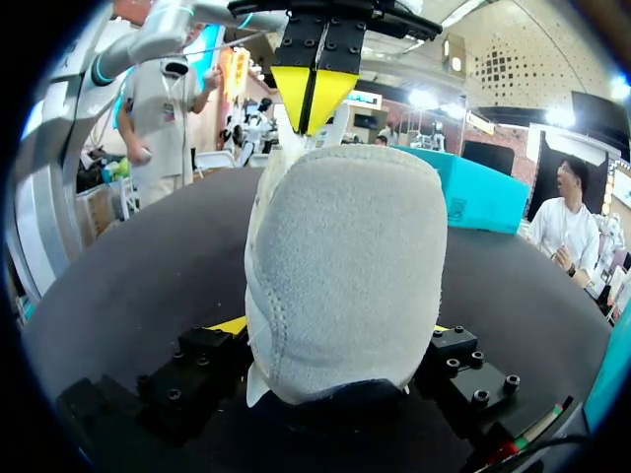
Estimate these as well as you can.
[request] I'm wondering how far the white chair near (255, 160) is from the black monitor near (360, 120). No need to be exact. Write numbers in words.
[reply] Five hundred fifty-one centimetres
